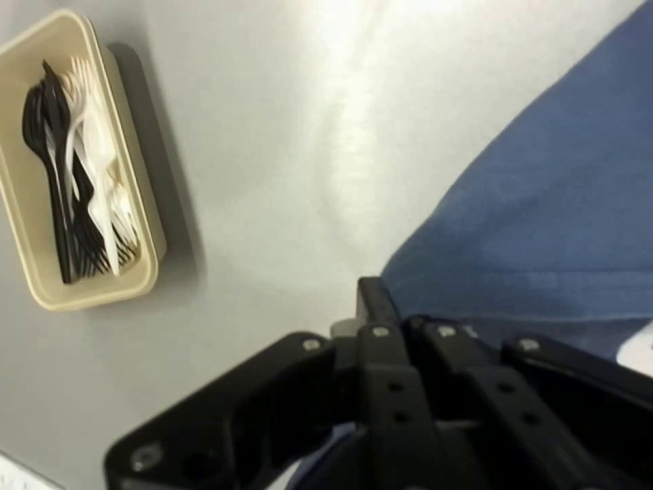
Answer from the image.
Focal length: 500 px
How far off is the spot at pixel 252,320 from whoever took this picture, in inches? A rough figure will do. 16 in
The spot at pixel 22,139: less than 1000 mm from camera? Yes
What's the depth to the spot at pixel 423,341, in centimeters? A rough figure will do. 13 cm
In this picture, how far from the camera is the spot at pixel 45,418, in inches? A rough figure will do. 21 in
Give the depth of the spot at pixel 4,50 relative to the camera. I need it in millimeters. 389 mm
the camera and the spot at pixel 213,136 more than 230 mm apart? Yes
